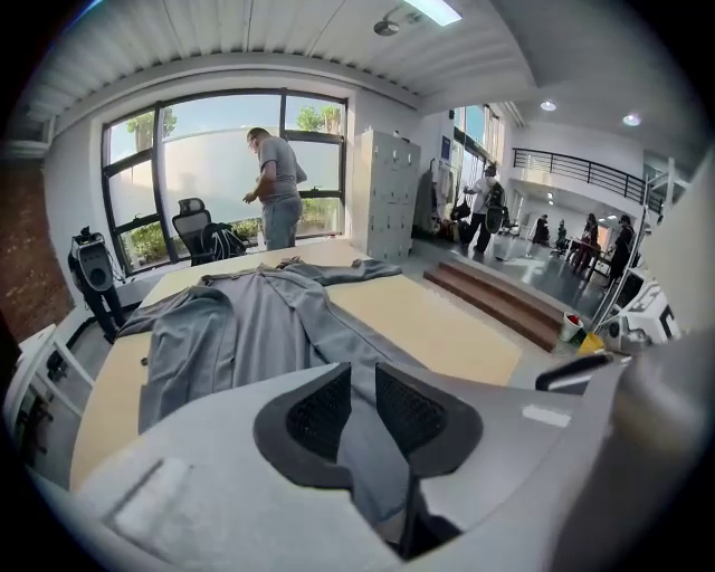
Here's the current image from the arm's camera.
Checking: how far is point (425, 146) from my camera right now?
Approximately 243.2 centimeters.
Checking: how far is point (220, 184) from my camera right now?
Approximately 157.5 centimeters.
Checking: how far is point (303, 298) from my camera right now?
Approximately 40.6 centimeters.
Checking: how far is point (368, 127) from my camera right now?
Approximately 168.4 centimeters.
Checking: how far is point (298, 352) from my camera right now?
Approximately 29.2 centimeters.
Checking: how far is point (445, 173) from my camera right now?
Approximately 246.5 centimeters.
